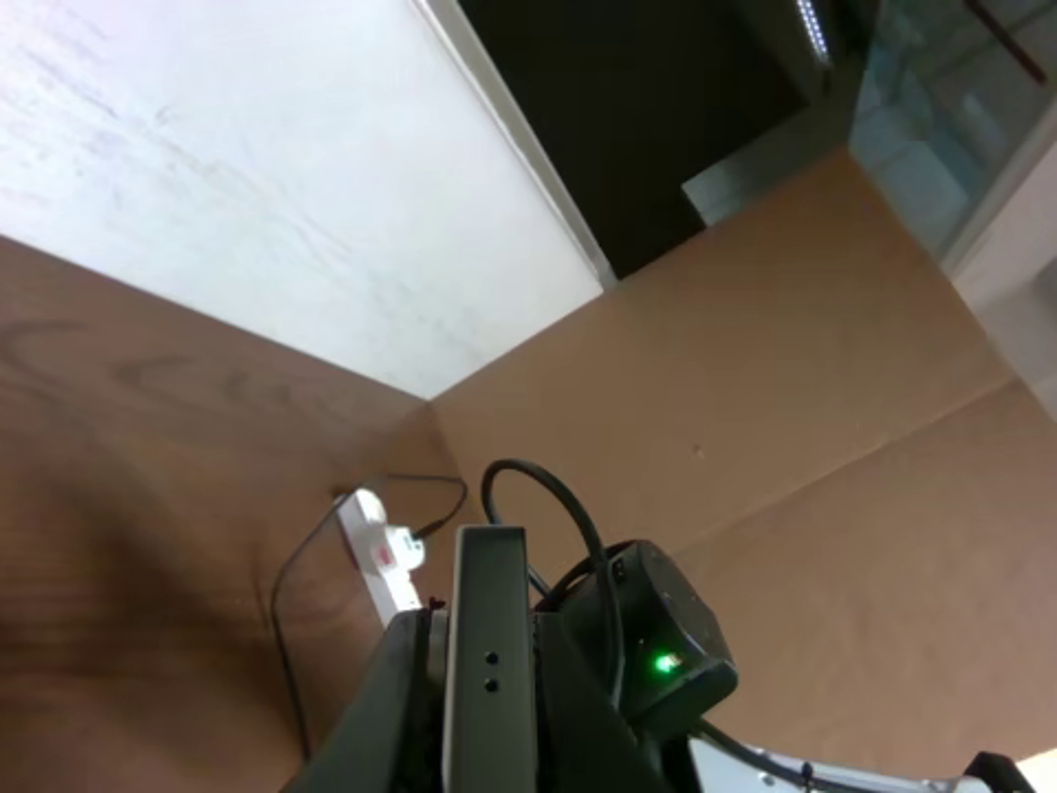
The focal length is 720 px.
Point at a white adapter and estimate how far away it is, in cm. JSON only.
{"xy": [388, 551], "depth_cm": 75.5}
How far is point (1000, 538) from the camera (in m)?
0.91
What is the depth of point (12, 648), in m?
0.39
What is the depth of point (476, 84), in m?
0.65
